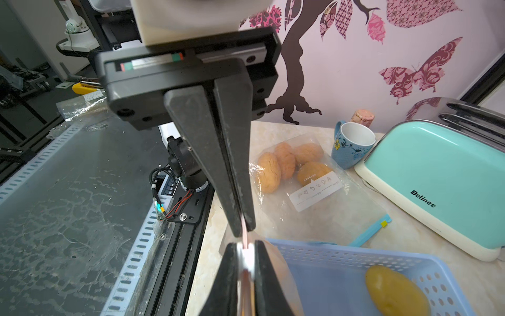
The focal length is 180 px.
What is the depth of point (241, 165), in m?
0.098
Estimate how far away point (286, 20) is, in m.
0.463
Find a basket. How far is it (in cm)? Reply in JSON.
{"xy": [328, 268], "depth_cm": 33.3}
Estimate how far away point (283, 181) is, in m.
0.436
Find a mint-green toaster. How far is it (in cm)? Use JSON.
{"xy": [432, 167], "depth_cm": 34.1}
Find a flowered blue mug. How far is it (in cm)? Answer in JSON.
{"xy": [349, 144], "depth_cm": 41.8}
